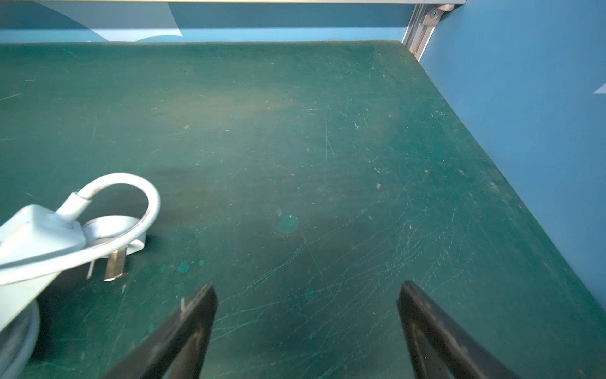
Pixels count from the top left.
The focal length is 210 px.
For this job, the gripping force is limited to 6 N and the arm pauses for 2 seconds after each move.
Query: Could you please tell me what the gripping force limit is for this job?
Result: 6 N
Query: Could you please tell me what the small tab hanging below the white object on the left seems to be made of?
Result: Metal
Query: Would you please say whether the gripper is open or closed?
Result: Open
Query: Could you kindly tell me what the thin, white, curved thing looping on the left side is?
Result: It appears to be a white cable.
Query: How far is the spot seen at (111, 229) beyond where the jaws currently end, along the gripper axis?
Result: About 55 millimetres along the axis.
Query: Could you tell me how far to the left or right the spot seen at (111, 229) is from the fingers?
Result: Around 136 millimetres to the left.
